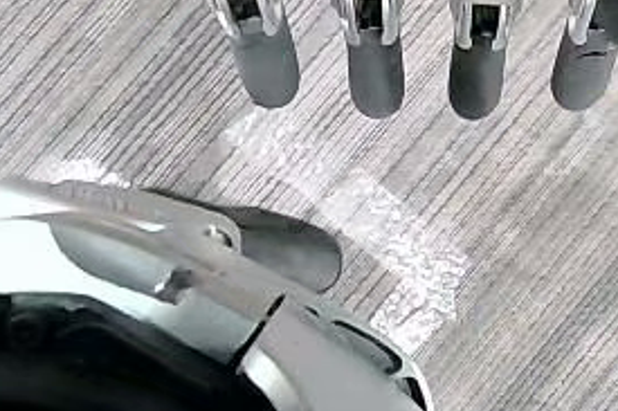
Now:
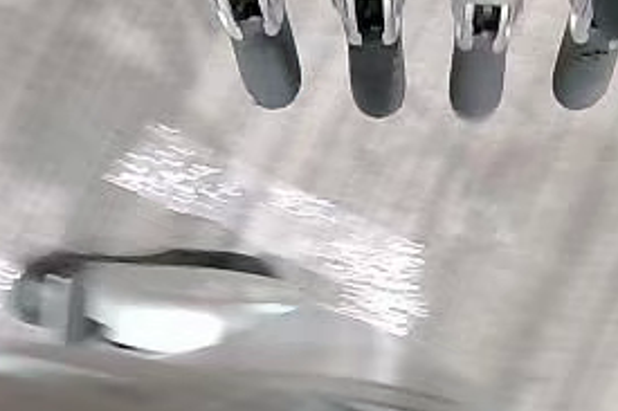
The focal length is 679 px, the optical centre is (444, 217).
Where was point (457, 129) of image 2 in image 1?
[531, 164]
